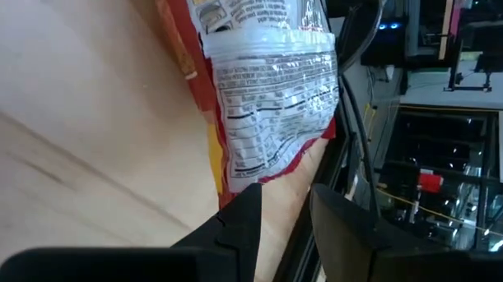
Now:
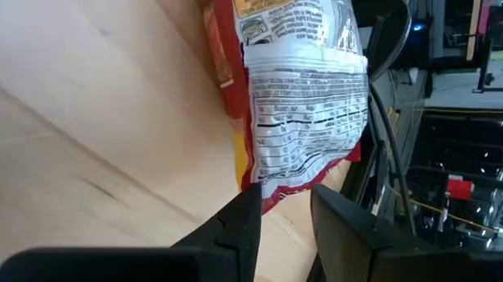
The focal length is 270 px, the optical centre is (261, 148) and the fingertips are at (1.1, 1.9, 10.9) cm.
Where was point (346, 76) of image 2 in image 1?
[313, 56]
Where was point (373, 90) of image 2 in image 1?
[345, 81]
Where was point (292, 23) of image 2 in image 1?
[252, 6]
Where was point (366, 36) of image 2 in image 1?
[338, 25]
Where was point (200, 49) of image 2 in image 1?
[156, 25]
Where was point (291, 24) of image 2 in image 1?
[251, 7]
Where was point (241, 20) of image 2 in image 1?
[197, 6]
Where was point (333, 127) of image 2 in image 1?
[305, 109]
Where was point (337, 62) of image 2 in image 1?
[302, 42]
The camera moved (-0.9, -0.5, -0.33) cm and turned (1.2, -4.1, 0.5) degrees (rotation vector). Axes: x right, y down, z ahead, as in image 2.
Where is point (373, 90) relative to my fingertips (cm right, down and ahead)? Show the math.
Same point in image 1: (345, 81)
Lens distortion: small
Corrected for the turn = (345, 81) rotated by (-1.2, 4.1, -0.5) degrees = (366, 85)
Disparity in x = 366 - 373 = -7 px, too small to triangulate
Estimated depth ≈ 26.3 cm
Right of the camera = (x - centre x) * depth / focal length = (373 - 261) * 26.3 / 270 = 10.9 cm
Down from the camera = (y - centre y) * depth / focal length = (90 - 148) * 26.3 / 270 = -5.6 cm
From the fingertips = (right, down, depth) - fingertips = (10.9, -5.6, 26.3) - (1.1, 1.9, 10.9) = (9.8, -7.5, 15.4) cm
Is that point where the fingertips would close? no
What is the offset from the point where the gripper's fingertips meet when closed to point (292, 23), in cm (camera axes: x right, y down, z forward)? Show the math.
Same point in image 1: (252, 6)
Lens distortion: small
Corrected for the turn = (252, 6) rotated by (-1.2, 4.1, -0.5) degrees = (270, 13)
Disparity in x = 270 - 292 = -22 px
Pixels from centre = 270 - 261 = 9 px
Depth = (focal length * move right - pixels from centre * move ahead) / disparity = (270 * (-0.9) - 9 * (-0.33)) / (-22) = (-243 - (-2.97)) / (-22) = -240.03 / (-22) = 10.9 cm
Right of the camera = (x - centre x) * depth / focal length = (292 - 261) * 10.9 / 270 = 1.3 cm
Down from the camera = (y - centre y) * depth / focal length = (23 - 148) * 10.9 / 270 = -5.0 cm
From the fingertips = (right, down, depth) - fingertips = (1.3, -5.0, 10.9) - (1.1, 1.9, 10.9) = (0.2, -6.9, 0.0) cm
Is that point where the fingertips would close? no
